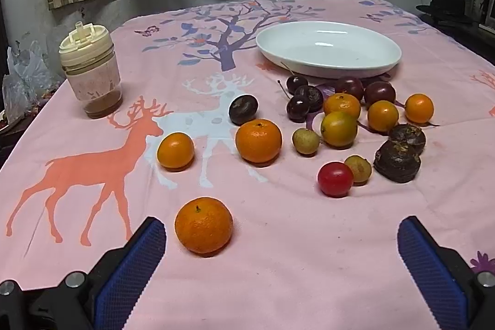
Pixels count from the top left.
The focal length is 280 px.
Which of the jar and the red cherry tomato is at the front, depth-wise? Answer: The nearer one is the red cherry tomato.
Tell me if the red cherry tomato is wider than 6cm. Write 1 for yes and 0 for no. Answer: 0
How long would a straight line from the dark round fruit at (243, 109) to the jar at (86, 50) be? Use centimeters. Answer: Roughly 22.4cm in a straight line.
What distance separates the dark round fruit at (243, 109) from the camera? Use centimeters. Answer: I'd say 32.2cm.
